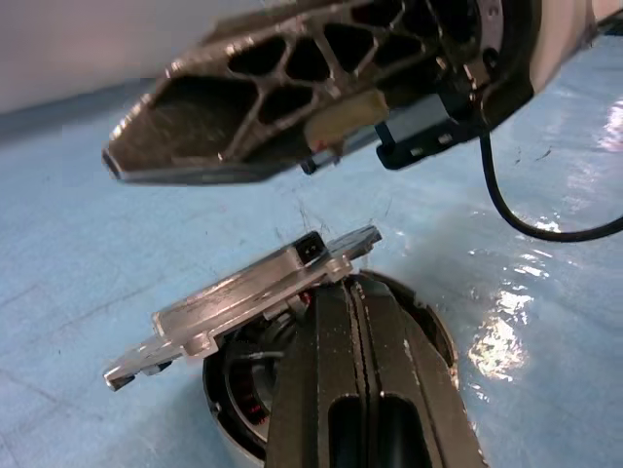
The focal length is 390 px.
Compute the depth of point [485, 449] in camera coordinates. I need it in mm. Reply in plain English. From the viewpoint of this photo, point [485, 449] is 147 millimeters away.
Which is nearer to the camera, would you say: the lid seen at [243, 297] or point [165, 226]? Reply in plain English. Of the lid seen at [243, 297] and point [165, 226], the camera is closer to the lid seen at [243, 297].
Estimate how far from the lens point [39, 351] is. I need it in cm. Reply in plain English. The depth of point [39, 351] is 19.0 centimeters.
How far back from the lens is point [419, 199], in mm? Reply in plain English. The estimated depth of point [419, 199] from the camera is 293 millimeters.
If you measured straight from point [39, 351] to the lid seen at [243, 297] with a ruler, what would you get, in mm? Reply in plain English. A straight line from point [39, 351] to the lid seen at [243, 297] would be 150 millimeters long.
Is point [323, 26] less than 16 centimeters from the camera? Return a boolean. true
